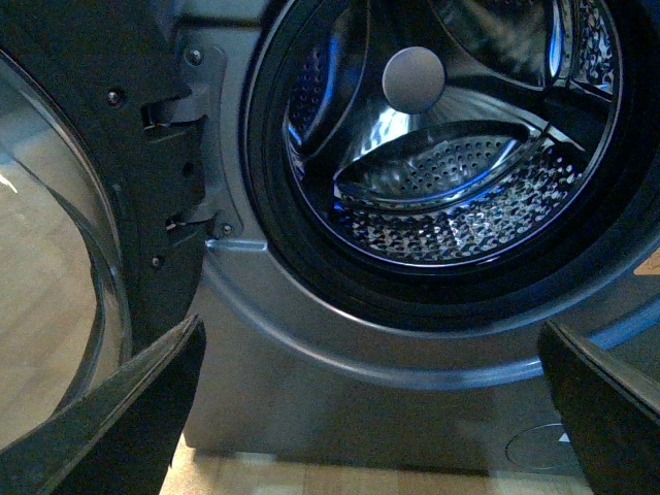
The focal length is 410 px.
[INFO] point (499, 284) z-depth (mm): 449
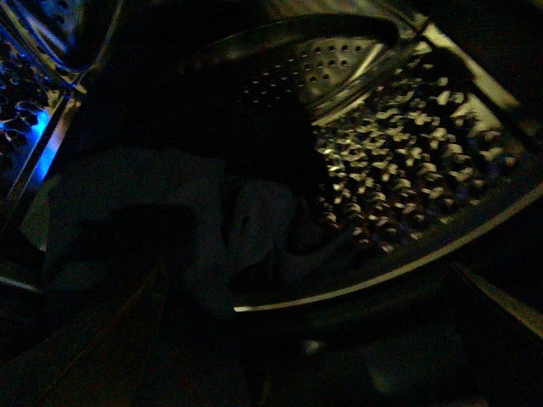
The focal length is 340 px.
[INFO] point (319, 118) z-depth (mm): 525
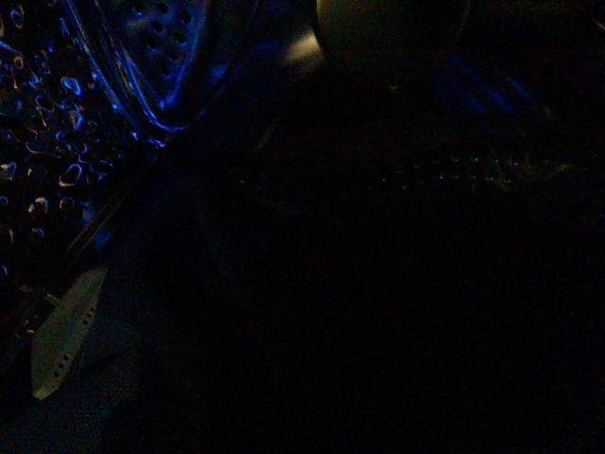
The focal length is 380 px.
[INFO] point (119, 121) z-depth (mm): 341
